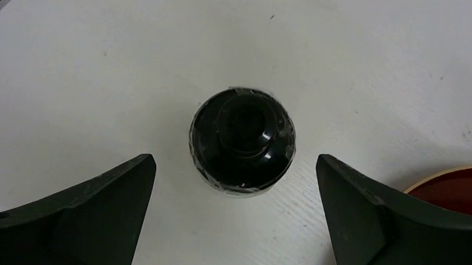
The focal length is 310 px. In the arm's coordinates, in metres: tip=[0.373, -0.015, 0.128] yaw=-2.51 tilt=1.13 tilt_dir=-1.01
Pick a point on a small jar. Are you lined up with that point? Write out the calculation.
Small jar: pixel (243, 137)
Spot straight below the gripper: (234, 161)
Offset right in the picture ≈ 0.002 m
Offset up in the picture ≈ 0.008 m
Picture right, in the arm's axes = (cos(yaw), sin(yaw)) = (cos(-2.51), sin(-2.51)) = (-0.807, -0.590)
Picture up, in the arm's axes = (-sin(yaw), cos(yaw)) = (0.590, -0.807)
Move = offset right * picture right + offset up * picture up = 0.002 * (-0.807, -0.590) + 0.008 * (0.590, -0.807) = (0.003, -0.008) m
New position = tip + move = (0.373, -0.015) + (0.003, -0.008) = (0.376, -0.023) m
Length of the move = sqrt(0.003^2 + (-0.008)^2) = 0.009 m
Lined up (within 0.02 m)? 0.009 < 0.02, so yes
